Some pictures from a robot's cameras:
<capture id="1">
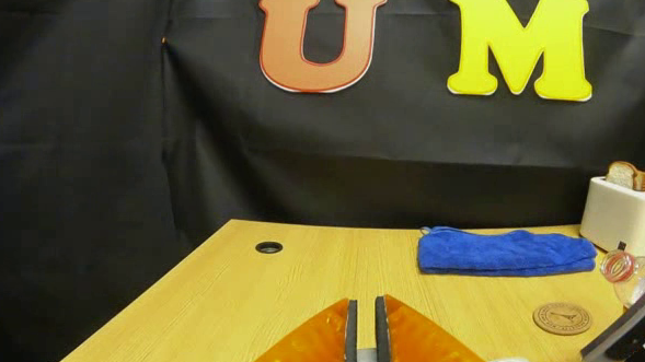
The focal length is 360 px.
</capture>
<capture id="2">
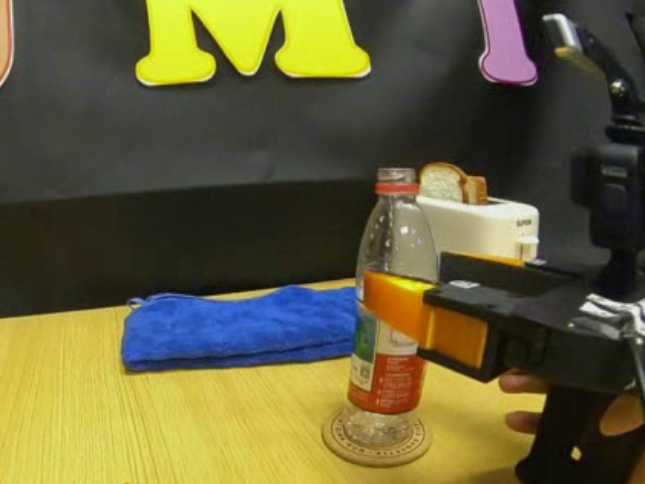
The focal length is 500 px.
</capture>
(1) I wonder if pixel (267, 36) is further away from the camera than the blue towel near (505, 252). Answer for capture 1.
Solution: Yep
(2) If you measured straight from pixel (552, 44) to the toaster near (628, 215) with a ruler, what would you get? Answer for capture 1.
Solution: Roughly 17.9 in
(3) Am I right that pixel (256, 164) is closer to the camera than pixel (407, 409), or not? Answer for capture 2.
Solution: Nope
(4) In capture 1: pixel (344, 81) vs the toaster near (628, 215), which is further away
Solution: Pixel (344, 81)
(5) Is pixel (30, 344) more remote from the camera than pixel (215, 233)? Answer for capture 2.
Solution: Nope
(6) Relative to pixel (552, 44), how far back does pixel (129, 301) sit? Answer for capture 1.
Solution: Roughly 6.1 in
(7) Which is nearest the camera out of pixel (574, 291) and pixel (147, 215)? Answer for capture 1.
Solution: Pixel (574, 291)
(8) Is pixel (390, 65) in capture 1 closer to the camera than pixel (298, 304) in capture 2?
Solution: Nope
